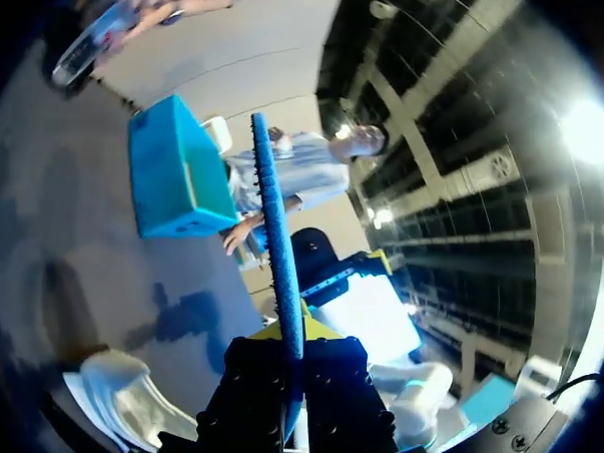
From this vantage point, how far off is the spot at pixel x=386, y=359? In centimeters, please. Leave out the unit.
148
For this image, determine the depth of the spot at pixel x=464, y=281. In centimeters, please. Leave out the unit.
355
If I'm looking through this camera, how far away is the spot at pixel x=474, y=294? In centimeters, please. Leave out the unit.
330
